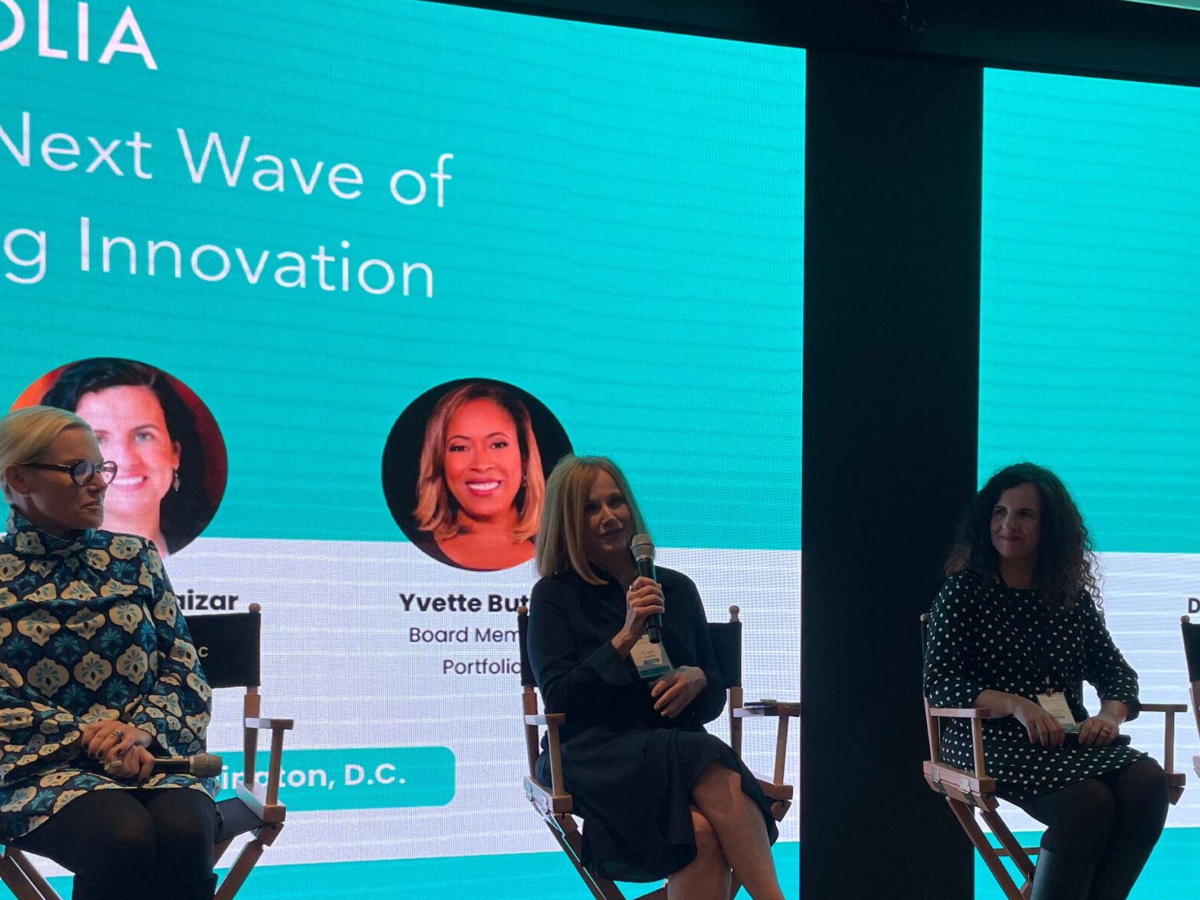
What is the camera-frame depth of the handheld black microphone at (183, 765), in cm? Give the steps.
Edge pixels: (152, 765), (222, 765)
Physical span across the line of sight ≈ 13.5 cm
Apparent span = 222 - 152 = 70 px
Focal length ≈ 1360 px
Distance from the camera = focal length × physical span / apparent span = 1360 × 13.5 / 70 = 262.3 cm
